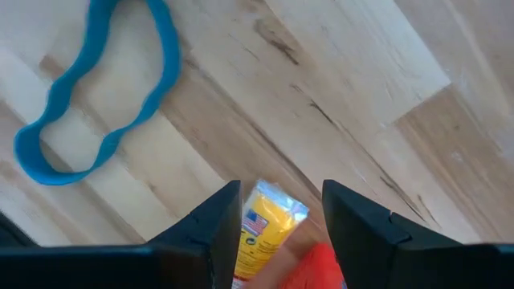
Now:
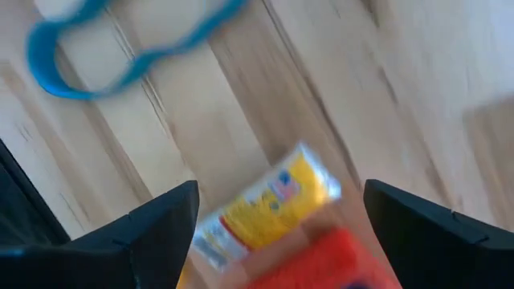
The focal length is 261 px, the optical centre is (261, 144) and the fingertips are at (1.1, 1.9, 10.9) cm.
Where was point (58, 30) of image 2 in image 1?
[39, 130]
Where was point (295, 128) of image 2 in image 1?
[255, 167]
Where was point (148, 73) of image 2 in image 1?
[121, 147]
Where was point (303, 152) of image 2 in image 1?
[264, 188]
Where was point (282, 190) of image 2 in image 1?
[254, 226]
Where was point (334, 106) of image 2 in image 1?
[282, 142]
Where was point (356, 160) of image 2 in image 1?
[315, 182]
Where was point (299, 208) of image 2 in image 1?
[273, 236]
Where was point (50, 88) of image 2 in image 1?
[44, 180]
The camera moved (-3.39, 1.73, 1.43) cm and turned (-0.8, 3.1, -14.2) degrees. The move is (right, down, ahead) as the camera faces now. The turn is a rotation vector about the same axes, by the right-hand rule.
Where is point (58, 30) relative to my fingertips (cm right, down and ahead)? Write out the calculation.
Match in image 1: (39, 130)
Lens distortion: small
Corrected for the turn = (39, 130) rotated by (0.8, -3.1, 14.2) degrees = (24, 67)
Disparity in y = 67 − 30 = 37 px
Pixels from centre = 67 − 144 = -77 px
Depth = (focal length × move down − pixels from centre × move ahead) ÷ disparity = (261 × 1.73 − (-77) × 1.43) ÷ 37 = (451.53 − (-110.11)) ÷ 37 = 561.64 ÷ 37 = 15.2 cm
Right of the camera ≈ -12.1 cm
Down from the camera ≈ -6.7 cm
From the fingertips = (right, down, depth) − fingertips = (-12.1, -6.7, 15.2) − (1.1, 1.9, 10.9) = (-13.2, -8.6, 4.3) cm
Between the fingers? no
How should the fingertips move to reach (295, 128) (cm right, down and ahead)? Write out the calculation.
Match in image 1: (255, 167)
Lens distortion: small
Corrected for the turn = (255, 167) rotated by (0.8, -3.1, 14.2) degrees = (236, 160)
Disparity in x = 236 − 295 = -59 px
Pixels from centre = 236 − 261 = -25 px
Depth = (focal length × move right − pixels from centre × move ahead) ÷ disparity = (261 × (-3.39) − (-25) × 1.43) ÷ (-59) = (-884.79 − (-35.75)) ÷ (-59) = -849.04 ÷ (-59) = 14.4 cm
Right of the camera = (x − centre x) × depth ÷ focal length = (295 − 261) × 14.4 ÷ 261 = 1.9 cm
Down from the camera = (y − centre y) × depth ÷ focal length = (128 − 144) × 14.4 ÷ 261 = -0.9 cm
From the fingertips = (right, down, depth) − fingertips = (1.9, -0.9, 14.4) − (1.1, 1.9, 10.9) = (0.8, -2.8, 3.5) cm
Between the fingers? no
